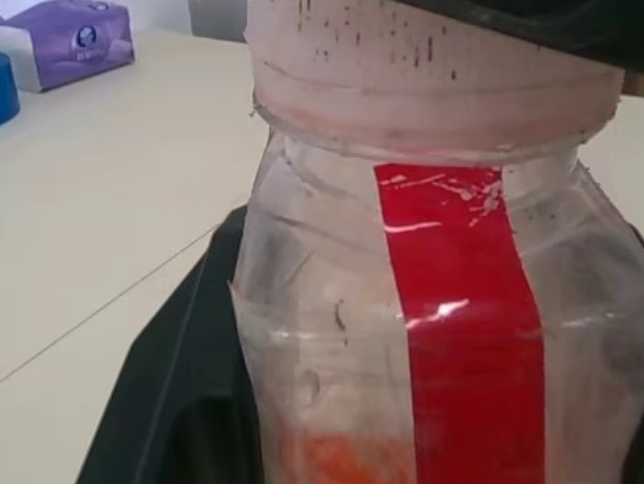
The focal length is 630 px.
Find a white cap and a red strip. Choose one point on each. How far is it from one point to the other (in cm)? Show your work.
White cap: at (355, 68), depth ≈ 5.8 cm
Red strip: at (471, 312), depth ≈ 5.6 cm
Offset across the image ≈ 2.4 cm
Depth offset = 5.8 - 5.6 = 0.2 cm
Straight-line distance = √(offset across the image² + depth offset²) = √(2.4² + 0.2²) = 2.4 cm
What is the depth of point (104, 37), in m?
0.62
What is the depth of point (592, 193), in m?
0.07
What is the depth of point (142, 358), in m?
0.06
